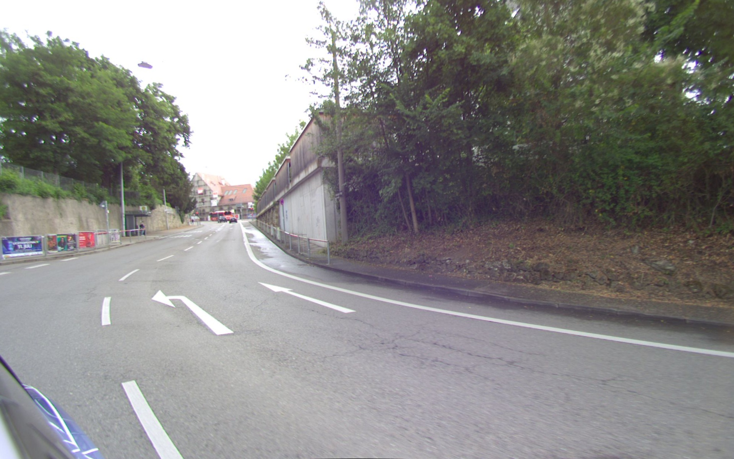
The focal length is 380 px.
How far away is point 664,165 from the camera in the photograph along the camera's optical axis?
9155 mm

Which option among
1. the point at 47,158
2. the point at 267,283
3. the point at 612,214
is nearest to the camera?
the point at 612,214

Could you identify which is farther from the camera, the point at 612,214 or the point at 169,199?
the point at 169,199

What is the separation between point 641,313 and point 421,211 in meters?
8.02

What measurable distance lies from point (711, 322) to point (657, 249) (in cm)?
267

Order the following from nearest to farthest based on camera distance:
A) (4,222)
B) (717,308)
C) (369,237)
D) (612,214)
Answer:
(717,308)
(612,214)
(369,237)
(4,222)

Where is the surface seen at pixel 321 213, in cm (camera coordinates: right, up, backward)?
(-218, 77, -2083)

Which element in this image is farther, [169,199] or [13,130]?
[169,199]

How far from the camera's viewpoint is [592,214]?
10326 millimetres

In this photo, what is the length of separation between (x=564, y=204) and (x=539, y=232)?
1014mm

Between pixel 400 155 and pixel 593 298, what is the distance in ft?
23.3

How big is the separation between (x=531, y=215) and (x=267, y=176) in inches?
1969

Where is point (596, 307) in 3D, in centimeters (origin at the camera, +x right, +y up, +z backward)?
(463, -152, -752)

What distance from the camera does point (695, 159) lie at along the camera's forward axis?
337 inches

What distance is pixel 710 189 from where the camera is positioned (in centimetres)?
897

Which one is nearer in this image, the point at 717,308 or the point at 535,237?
the point at 717,308

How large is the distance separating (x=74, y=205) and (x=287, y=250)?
1969cm

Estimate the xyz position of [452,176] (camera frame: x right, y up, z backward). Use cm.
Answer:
(318, 178, -1340)

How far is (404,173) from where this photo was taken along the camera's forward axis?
501 inches

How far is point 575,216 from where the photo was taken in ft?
34.4

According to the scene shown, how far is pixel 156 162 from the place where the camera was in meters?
41.9

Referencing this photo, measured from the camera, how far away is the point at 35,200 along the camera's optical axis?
2439 centimetres

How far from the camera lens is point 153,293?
1021 centimetres
